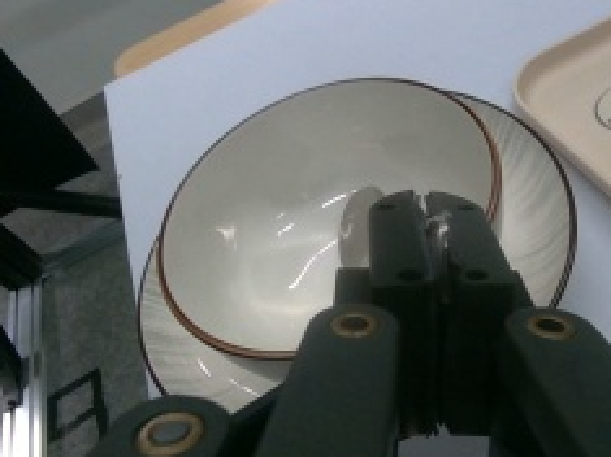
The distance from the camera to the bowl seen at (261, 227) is 23.2 centimetres.
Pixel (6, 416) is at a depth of 121.8 centimetres.
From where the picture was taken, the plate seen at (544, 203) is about 20.6 centimetres away.
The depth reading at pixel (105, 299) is 139.0 centimetres.
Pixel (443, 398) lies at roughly 8.7 centimetres from the camera.
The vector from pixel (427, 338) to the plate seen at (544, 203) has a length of 14.2 centimetres.
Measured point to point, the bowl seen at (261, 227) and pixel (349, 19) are 23.1 centimetres apart.
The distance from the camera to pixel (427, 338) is 8.7 centimetres.
